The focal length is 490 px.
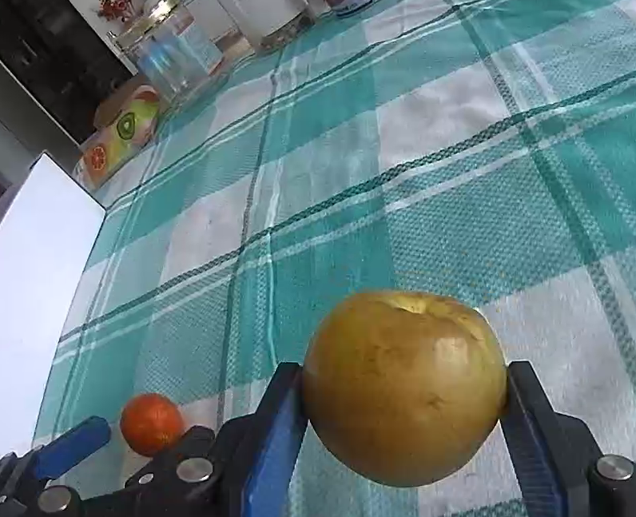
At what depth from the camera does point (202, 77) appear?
0.53 meters

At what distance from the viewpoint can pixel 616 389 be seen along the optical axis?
5.03 inches

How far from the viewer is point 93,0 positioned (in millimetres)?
2655

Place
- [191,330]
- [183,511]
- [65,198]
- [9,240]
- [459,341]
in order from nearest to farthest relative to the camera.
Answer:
[183,511] → [459,341] → [191,330] → [9,240] → [65,198]

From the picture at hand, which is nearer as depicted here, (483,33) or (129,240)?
(483,33)

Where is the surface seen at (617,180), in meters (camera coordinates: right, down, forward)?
(0.120, -0.032, 0.171)

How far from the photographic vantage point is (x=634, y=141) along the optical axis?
17.5 centimetres

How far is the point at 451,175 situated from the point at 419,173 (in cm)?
1.8

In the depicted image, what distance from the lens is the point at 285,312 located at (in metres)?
0.24

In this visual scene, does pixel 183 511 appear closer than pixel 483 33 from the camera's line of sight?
Yes

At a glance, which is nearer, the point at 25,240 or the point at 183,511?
the point at 183,511

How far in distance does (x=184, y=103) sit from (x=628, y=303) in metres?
0.54

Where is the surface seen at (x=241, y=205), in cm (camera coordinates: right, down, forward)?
(-5.2, -3.5, 33.0)

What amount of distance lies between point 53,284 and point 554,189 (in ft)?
1.36

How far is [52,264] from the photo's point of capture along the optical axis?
0.42 meters

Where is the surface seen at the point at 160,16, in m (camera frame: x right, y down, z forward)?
(-0.183, -0.261, 0.478)

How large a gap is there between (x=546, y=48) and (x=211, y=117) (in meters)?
0.34

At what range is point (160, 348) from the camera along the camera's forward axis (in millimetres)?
283

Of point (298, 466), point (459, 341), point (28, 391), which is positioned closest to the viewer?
point (459, 341)

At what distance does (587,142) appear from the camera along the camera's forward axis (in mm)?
190

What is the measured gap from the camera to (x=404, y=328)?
3.89 inches

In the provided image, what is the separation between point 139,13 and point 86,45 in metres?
0.43

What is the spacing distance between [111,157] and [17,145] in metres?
4.36
